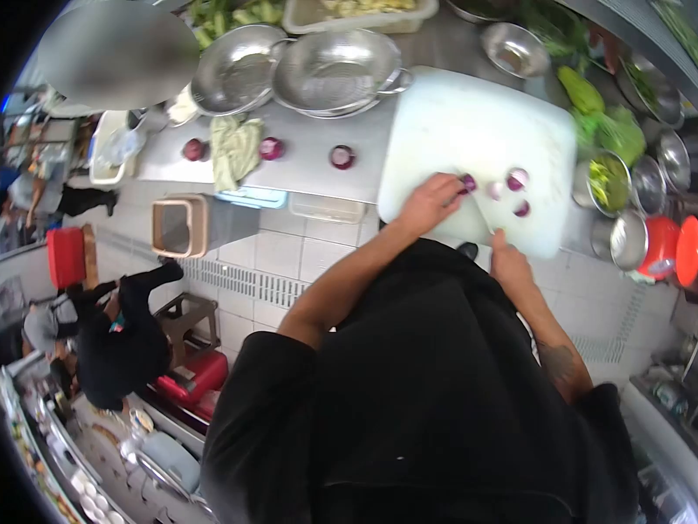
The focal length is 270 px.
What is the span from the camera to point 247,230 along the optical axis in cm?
137.4

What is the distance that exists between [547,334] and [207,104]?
0.814m

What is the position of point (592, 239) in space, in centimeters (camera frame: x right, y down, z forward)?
(54.9, -5.8, 42.8)

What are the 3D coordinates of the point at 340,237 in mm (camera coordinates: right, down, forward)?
(-43, -130, 1413)

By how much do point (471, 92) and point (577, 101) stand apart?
0.840 feet

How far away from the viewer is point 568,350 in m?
0.299

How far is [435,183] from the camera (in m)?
0.415

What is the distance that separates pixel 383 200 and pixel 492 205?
20.7 centimetres

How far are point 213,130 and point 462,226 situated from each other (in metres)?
0.613

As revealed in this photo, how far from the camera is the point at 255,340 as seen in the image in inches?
11.19

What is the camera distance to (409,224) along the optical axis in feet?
1.445

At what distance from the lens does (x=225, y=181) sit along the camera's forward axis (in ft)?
1.874

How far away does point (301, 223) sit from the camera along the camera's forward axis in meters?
1.428

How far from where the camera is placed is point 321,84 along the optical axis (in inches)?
18.35

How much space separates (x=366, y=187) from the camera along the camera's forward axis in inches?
21.33

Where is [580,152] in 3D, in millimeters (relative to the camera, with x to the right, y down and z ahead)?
(480, -242, 378)

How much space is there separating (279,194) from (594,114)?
1035 millimetres
